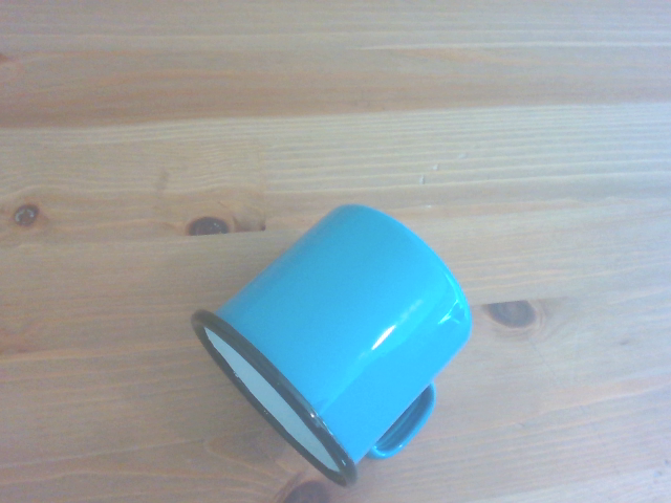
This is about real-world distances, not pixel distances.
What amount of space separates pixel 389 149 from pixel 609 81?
0.452 feet

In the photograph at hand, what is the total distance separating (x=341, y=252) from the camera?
0.768ft

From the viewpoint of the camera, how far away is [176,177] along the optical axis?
0.994 ft

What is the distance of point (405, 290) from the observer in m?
0.23

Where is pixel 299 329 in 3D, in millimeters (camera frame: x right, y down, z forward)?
(-11, 24, 217)

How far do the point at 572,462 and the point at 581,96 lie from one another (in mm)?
196

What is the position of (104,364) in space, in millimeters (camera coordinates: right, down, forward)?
(-101, 46, 282)

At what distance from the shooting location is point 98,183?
0.29m

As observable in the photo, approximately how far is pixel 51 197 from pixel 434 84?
0.20m

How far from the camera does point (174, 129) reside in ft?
1.01

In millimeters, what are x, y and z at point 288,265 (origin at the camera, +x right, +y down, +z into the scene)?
(-16, 2, 237)

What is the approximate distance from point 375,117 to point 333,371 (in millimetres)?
161

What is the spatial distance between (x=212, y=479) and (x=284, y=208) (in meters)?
0.13

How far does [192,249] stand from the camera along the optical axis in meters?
0.30

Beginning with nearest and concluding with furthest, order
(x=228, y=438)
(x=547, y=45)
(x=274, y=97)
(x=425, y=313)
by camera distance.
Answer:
(x=425, y=313) < (x=228, y=438) < (x=274, y=97) < (x=547, y=45)

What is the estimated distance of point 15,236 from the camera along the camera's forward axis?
28.4cm

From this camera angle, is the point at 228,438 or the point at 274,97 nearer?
the point at 228,438

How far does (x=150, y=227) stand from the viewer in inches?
11.68

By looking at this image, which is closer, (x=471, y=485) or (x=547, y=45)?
(x=471, y=485)

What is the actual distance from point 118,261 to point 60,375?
0.06 metres

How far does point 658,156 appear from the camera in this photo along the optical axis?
1.175 feet

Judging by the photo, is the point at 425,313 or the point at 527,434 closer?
the point at 425,313

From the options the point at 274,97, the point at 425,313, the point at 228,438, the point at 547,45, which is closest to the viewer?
the point at 425,313
